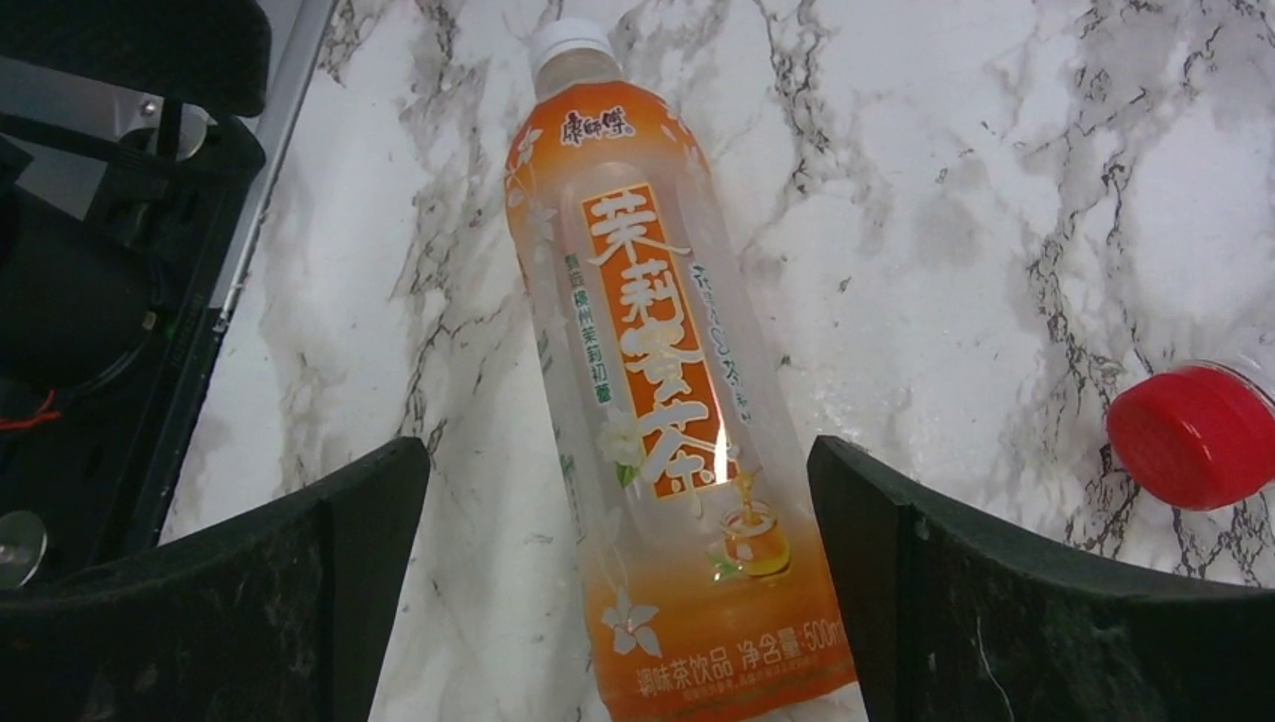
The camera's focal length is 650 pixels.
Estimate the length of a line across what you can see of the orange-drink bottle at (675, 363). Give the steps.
Physical span ≈ 5.7 cm
Opposite edges: (548, 395), (761, 343)
Span in the image = √((761 − 548)² + (395 − 343)²) = 219 px
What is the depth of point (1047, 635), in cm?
6.2
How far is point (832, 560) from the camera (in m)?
0.131
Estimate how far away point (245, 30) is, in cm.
7.9
